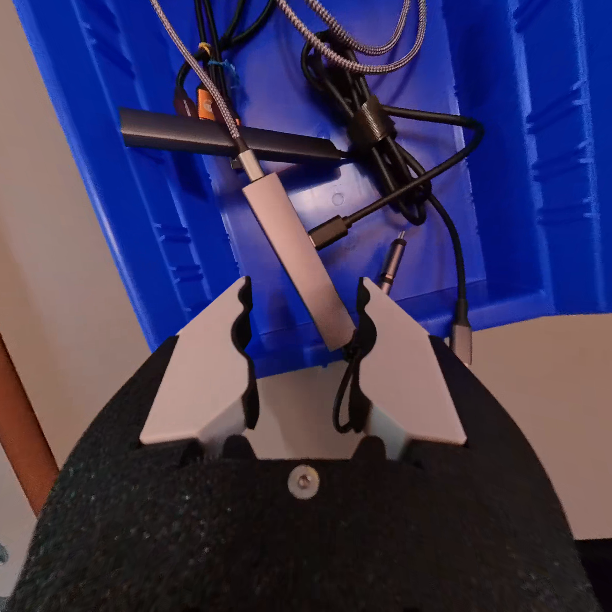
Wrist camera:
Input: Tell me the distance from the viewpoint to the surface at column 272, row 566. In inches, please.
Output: 1.6
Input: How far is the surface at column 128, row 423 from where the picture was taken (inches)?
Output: 2.5
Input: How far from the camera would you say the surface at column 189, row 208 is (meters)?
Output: 0.166
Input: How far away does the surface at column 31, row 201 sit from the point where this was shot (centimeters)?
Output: 22.1
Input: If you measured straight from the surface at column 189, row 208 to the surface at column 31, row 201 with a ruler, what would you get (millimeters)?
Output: 172
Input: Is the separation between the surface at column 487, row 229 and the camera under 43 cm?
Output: Yep.
